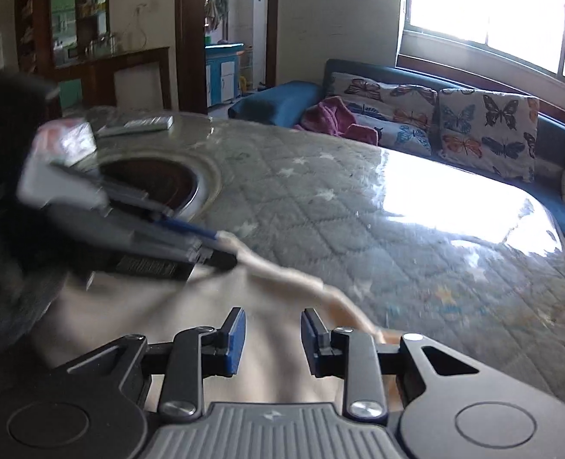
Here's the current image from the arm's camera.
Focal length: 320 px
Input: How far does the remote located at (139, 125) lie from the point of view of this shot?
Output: 55.8 cm
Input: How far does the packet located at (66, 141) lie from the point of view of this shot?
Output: 41.1 cm
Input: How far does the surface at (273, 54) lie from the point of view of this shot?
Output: 188.3 cm
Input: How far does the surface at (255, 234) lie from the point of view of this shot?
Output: 30.6 cm
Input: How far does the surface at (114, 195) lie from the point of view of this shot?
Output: 20.4 cm
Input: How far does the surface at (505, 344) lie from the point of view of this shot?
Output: 19.8 cm
